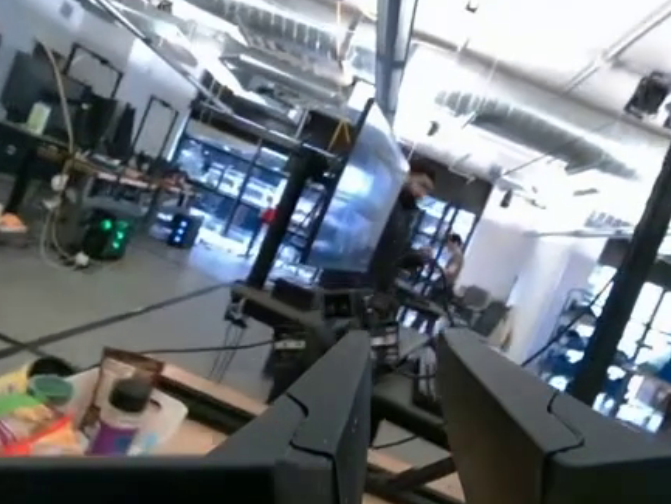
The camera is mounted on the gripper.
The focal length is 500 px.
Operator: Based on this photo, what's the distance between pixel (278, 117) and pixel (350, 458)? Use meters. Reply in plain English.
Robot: As the crow flies, pixel (278, 117) to pixel (350, 458) is 5.521 m.
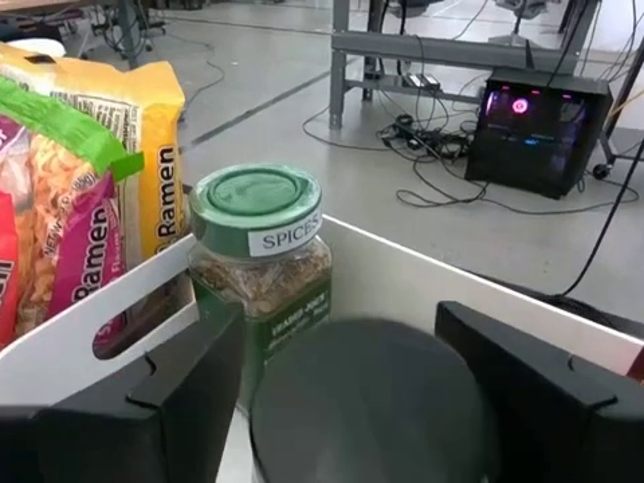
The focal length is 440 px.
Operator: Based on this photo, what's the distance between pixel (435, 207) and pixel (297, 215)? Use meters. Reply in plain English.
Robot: As the crow flies, pixel (435, 207) to pixel (297, 215) is 1.904 m.
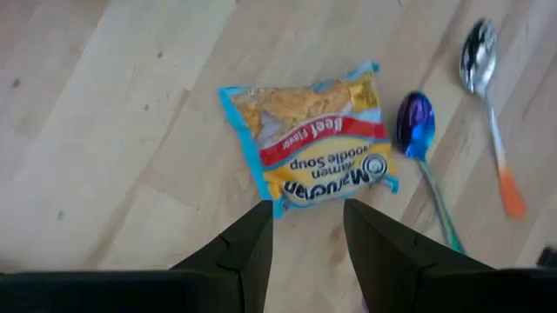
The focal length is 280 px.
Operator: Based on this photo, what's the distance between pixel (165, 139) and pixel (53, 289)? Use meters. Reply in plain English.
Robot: As the crow flies, pixel (165, 139) to pixel (53, 289) is 0.227 m.
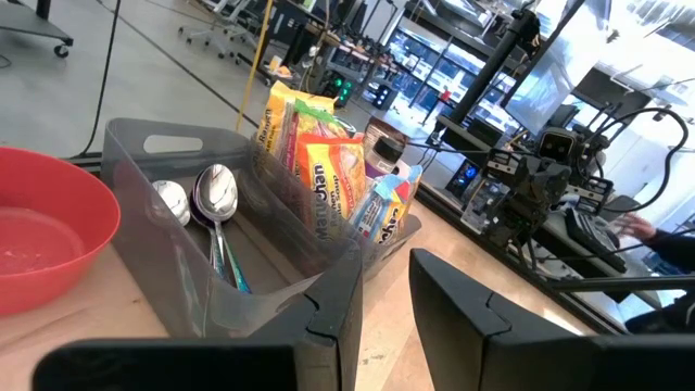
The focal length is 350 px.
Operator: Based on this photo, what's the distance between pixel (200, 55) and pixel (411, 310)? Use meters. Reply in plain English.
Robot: As the crow flies, pixel (200, 55) to pixel (411, 310) is 4.159 m.
